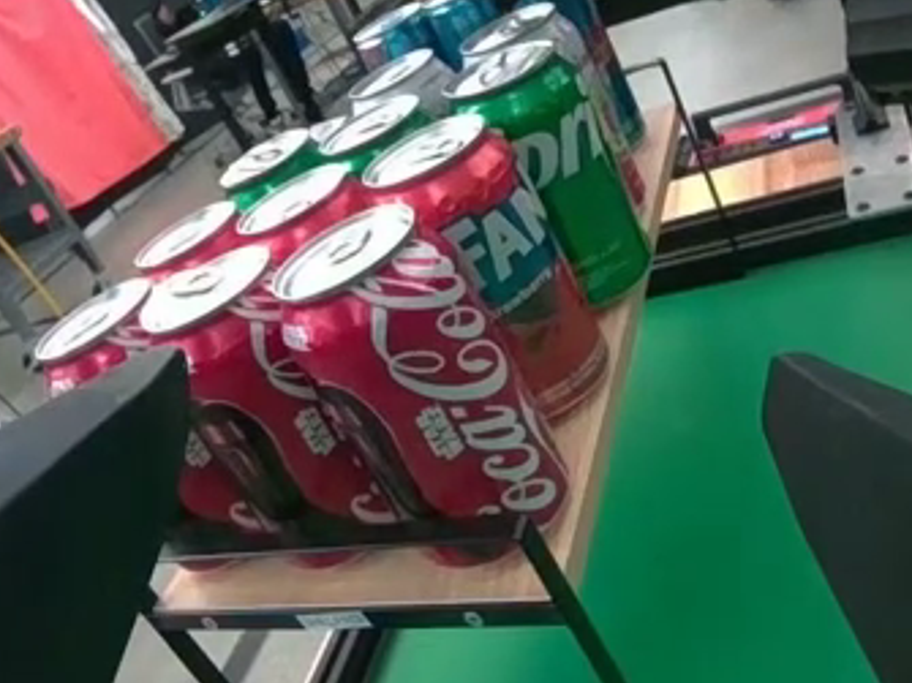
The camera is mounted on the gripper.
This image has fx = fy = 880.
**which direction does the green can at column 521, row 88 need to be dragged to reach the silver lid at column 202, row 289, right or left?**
left

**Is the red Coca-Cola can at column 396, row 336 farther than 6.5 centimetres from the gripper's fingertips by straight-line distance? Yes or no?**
yes

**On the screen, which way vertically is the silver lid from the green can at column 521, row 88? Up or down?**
down

